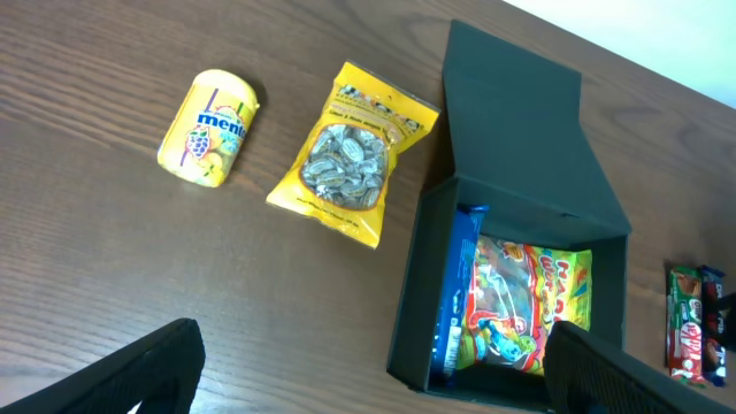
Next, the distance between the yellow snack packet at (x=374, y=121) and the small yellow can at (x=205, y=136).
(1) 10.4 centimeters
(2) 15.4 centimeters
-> 2
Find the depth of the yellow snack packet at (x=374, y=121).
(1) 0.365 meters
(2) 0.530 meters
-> 1
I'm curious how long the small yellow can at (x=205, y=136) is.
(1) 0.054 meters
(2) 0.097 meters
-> 2
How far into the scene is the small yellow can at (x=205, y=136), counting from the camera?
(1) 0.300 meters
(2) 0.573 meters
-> 1
